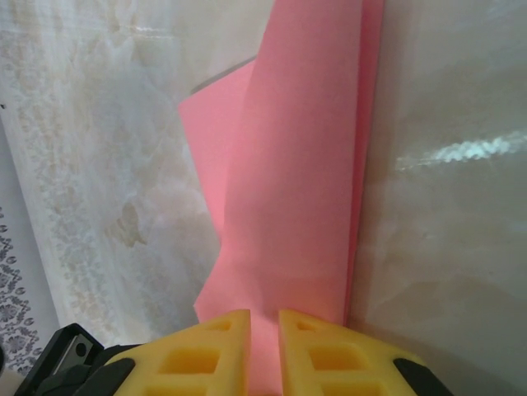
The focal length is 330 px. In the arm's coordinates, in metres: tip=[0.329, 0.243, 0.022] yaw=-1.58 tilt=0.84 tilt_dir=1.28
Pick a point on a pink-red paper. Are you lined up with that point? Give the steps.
Pink-red paper: at (277, 132)
Going straight down, the gripper lands at: (288, 311)
Error right in the picture ≈ -0.002 m
Error up in the picture ≈ 0.054 m
Picture right, in the arm's axes = (cos(yaw), sin(yaw)) = (cos(-1.58), sin(-1.58)) = (-0.009, -1.000)
Picture up, in the arm's axes = (-sin(yaw), cos(yaw)) = (1.000, -0.009)
Move = error right * picture right + error up * picture up = -0.002 * (-0.009, -1.000) + 0.054 * (1.000, -0.009) = (0.054, 0.002) m
Target = tip + move = (0.329, 0.243) + (0.054, 0.002) = (0.383, 0.245) m
Distance to move = sqrt(0.054^2 + 0.002^2) = 0.054 m
Lined up (within 0.02 m)? 0.054 >= 0.02, so no
